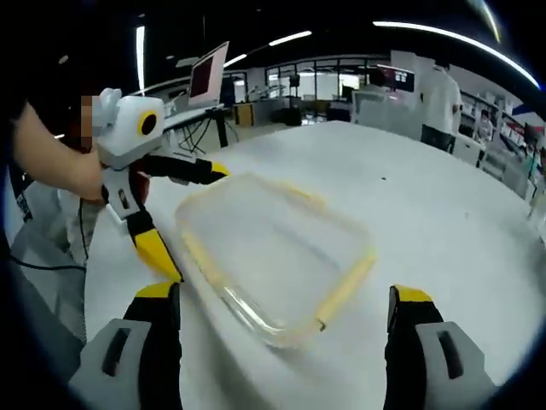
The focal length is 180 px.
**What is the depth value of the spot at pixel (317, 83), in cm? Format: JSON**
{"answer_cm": 410.0}

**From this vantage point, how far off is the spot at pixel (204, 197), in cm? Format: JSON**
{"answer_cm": 19.5}

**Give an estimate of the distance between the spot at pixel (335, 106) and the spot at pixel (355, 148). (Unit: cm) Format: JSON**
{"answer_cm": 415.4}

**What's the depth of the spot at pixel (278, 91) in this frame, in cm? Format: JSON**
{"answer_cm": 447.8}

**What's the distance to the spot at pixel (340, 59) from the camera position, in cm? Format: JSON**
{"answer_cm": 350.7}

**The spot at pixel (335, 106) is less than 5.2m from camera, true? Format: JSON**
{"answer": true}

